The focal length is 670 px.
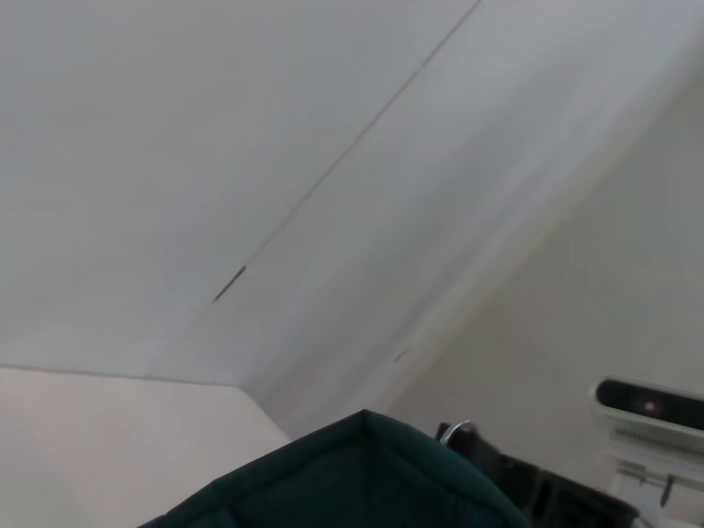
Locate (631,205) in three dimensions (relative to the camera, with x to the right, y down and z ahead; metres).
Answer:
(0.686, -0.149, 1.617)

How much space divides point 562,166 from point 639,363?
0.61 meters

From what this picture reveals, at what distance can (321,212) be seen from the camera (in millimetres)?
661

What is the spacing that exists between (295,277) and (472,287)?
74.9 centimetres

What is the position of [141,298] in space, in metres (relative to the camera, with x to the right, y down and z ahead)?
(-0.164, 0.025, 0.541)

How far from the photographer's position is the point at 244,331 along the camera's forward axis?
28.51 inches

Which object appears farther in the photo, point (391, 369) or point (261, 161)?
point (391, 369)

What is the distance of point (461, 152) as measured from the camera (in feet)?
2.68

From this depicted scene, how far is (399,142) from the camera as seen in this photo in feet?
2.23

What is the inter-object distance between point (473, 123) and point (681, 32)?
25.36 inches

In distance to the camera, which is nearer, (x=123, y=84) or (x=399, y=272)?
(x=123, y=84)

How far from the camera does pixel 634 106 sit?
4.293ft

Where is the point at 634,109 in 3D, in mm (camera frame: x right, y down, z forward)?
(569, -312, 1333)

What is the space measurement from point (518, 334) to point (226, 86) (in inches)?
51.81

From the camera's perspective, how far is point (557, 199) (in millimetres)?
1398

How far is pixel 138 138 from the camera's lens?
41.8 cm

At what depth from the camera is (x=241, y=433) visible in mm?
721

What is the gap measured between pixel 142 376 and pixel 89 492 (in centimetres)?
20.2

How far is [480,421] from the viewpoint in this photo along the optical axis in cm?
162.0

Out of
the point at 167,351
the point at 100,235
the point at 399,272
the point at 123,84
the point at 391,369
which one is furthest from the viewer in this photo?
the point at 391,369

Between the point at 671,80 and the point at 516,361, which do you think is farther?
the point at 516,361

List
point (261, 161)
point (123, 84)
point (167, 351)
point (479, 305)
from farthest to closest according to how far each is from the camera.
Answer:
1. point (479, 305)
2. point (167, 351)
3. point (261, 161)
4. point (123, 84)

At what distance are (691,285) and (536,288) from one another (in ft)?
1.14
